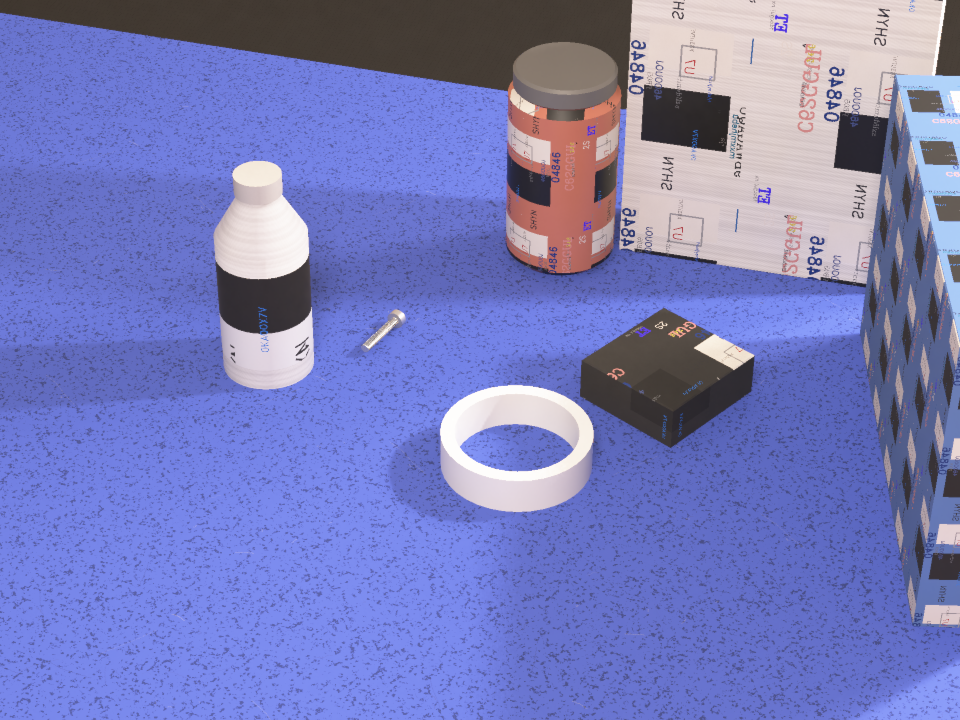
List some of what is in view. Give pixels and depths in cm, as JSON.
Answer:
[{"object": "box", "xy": [666, 376], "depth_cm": 137.5}, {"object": "jar", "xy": [562, 158], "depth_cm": 145.4}]

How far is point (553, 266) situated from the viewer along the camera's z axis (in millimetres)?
1506

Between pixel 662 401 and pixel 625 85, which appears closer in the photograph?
pixel 662 401

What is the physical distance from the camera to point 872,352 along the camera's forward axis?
1.408 metres

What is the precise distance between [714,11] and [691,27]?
0.020 meters

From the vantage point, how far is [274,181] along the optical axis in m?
1.342

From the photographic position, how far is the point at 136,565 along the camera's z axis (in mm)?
1276

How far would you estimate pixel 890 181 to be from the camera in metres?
1.353

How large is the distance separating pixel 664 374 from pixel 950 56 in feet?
6.917

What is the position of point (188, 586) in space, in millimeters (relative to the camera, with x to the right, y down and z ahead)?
(-167, 129, 1262)

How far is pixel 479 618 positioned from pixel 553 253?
0.340 meters

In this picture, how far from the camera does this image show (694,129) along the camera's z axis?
4.822 feet

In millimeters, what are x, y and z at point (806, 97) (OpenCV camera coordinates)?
(212, -170, 1434)

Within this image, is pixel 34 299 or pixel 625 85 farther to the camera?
pixel 625 85

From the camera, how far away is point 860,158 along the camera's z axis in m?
1.449

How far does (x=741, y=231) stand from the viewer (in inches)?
59.31

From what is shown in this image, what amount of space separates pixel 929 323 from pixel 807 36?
27.5cm

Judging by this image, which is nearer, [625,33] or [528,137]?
[528,137]
